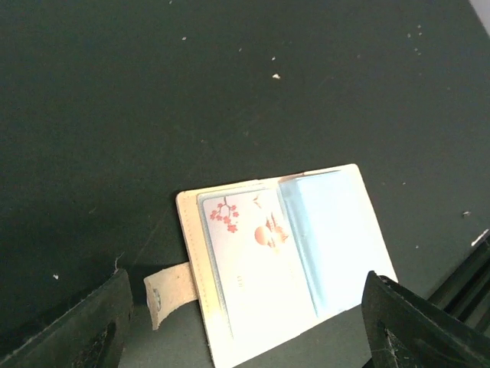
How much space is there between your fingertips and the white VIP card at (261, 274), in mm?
98 mm.
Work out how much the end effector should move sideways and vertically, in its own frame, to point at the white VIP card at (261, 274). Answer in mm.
Right: 8 mm, then down: 61 mm.
